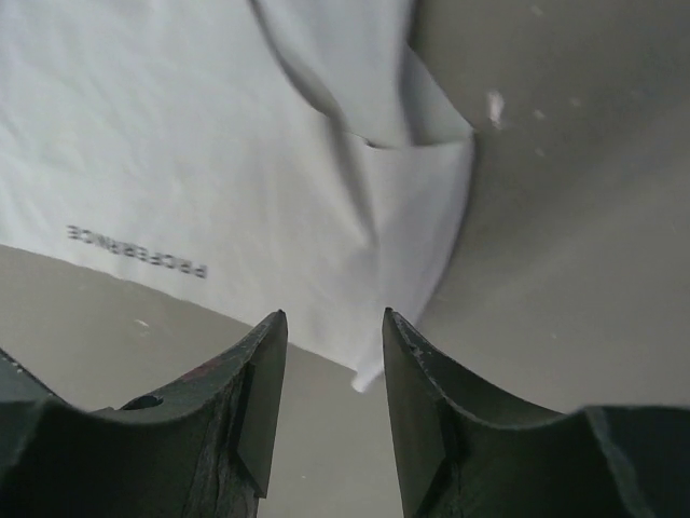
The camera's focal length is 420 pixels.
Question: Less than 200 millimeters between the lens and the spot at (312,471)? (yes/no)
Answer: no

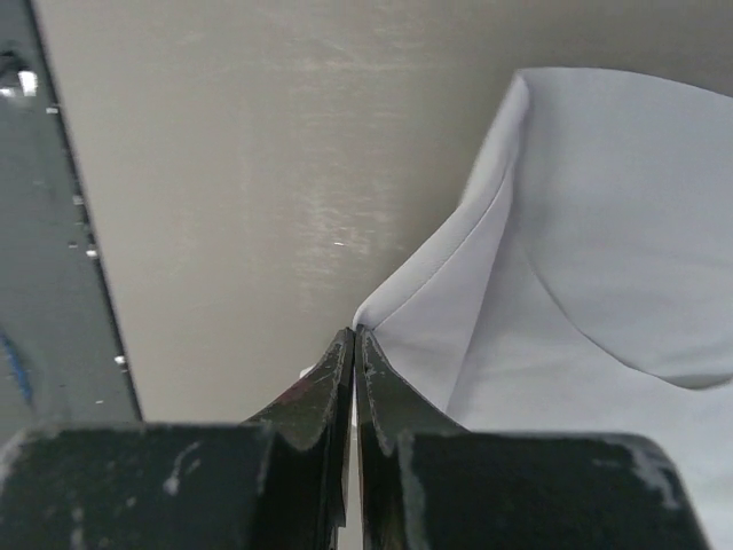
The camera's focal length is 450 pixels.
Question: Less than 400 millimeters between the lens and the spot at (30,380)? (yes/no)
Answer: yes

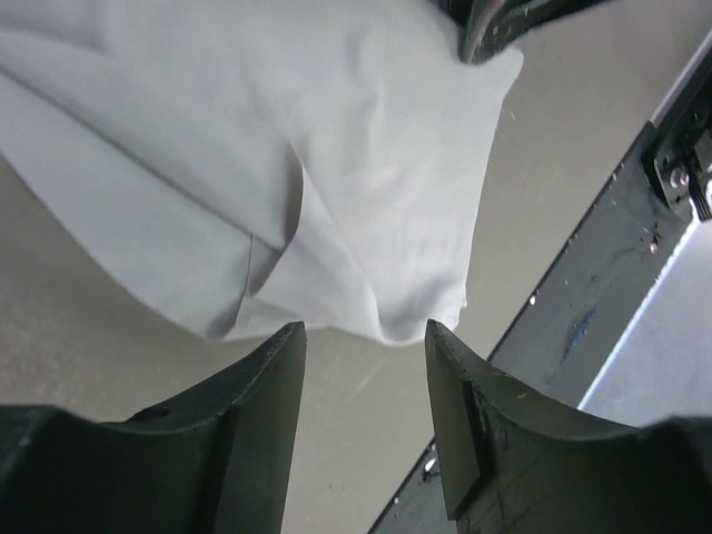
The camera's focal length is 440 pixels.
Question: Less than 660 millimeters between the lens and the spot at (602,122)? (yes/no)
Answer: yes

